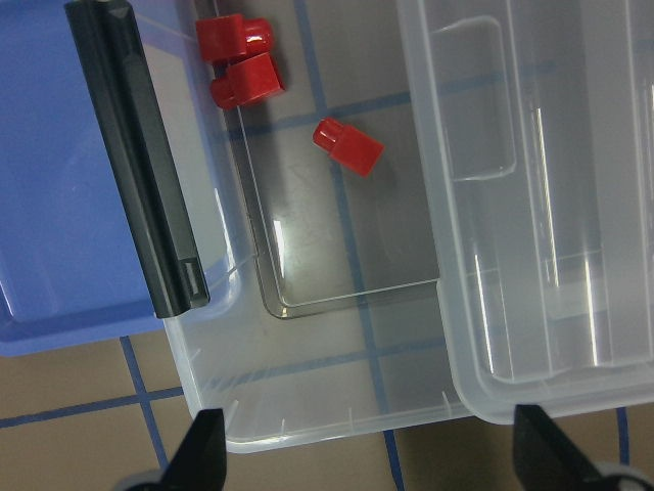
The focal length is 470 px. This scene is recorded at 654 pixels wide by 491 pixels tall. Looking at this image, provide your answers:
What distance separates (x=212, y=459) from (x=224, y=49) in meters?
0.329

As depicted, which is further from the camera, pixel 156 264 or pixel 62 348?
pixel 62 348

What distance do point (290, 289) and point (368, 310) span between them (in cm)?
7.8

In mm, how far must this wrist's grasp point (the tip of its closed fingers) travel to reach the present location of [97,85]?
218

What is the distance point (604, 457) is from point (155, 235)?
0.498 m

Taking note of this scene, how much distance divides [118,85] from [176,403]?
0.337 metres

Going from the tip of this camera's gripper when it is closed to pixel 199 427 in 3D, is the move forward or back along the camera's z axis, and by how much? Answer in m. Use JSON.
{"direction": "back", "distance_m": 0.028}

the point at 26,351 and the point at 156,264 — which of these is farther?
the point at 26,351

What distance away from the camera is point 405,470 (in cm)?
49.6

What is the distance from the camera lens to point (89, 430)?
489 mm

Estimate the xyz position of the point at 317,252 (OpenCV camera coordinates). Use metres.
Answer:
(-0.012, 0.004, 0.447)

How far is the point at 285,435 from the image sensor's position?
299 millimetres

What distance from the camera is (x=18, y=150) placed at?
42.8cm

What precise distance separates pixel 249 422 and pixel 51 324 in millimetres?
259

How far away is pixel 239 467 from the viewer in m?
0.497

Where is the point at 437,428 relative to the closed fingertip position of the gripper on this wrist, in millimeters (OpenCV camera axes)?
(99, 128, 327)

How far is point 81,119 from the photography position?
422 mm

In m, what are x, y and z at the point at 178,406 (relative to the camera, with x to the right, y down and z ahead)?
(-0.154, 0.162, 0.482)

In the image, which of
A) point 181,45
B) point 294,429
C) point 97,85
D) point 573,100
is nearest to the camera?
point 97,85

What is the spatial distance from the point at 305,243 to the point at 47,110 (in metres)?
0.258

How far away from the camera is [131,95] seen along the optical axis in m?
0.258

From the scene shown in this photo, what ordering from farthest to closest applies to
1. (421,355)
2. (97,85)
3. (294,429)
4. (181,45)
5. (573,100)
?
(421,355) → (573,100) → (181,45) → (294,429) → (97,85)

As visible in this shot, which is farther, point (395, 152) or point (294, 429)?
point (395, 152)

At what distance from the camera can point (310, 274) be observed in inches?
17.79

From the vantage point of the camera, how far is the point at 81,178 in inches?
17.05

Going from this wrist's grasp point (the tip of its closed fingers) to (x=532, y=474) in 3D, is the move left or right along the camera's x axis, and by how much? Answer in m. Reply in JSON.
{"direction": "right", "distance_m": 0.044}

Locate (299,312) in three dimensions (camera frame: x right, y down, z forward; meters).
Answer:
(-0.029, 0.063, 0.460)
